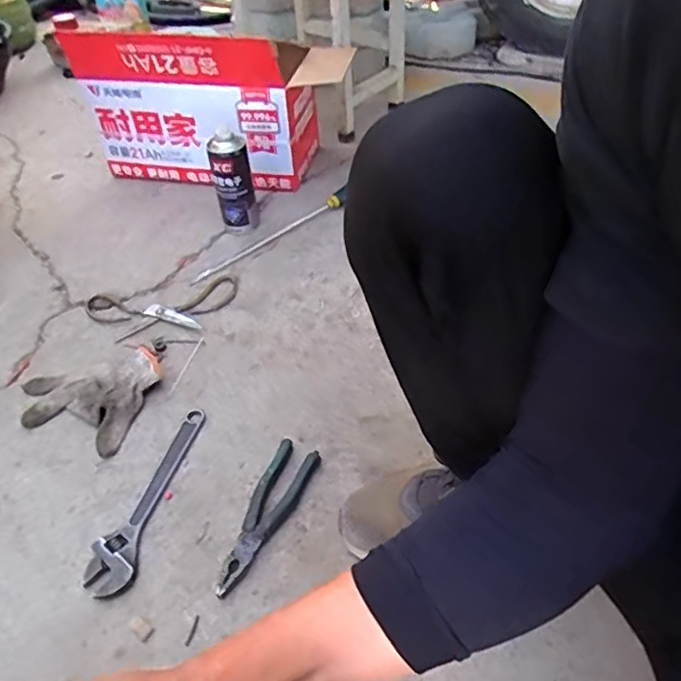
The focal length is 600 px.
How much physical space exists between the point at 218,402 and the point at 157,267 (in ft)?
1.035

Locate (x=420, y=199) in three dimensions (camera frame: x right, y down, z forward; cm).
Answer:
(4.2, -7.3, 31.1)

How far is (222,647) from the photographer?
0.342m

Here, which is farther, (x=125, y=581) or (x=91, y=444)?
(x=91, y=444)

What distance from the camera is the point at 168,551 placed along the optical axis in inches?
25.66

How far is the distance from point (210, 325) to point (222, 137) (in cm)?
30.7

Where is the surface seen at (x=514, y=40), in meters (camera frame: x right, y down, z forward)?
(0.449, -0.772, 1.533)

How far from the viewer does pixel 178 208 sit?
1.101 m

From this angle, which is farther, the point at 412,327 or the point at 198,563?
the point at 198,563

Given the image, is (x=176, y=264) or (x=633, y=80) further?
(x=176, y=264)

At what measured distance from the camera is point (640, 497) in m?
0.319

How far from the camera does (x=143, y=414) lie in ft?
2.528

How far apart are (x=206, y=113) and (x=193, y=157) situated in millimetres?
96

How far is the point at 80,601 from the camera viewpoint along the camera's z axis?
24.36 inches

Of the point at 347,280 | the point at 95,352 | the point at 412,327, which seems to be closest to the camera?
the point at 412,327

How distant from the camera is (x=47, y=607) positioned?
618 mm

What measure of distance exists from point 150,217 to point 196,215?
0.085 metres

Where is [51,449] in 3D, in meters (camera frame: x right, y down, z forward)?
(-0.357, 0.135, 0.737)

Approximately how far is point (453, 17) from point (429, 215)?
1.539 m

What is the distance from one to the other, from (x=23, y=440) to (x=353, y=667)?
1.902 ft

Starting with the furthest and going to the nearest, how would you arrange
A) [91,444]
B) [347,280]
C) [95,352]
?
[347,280] → [95,352] → [91,444]

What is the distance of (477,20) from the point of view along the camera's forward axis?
160.1 cm

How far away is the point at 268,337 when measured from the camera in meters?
0.877
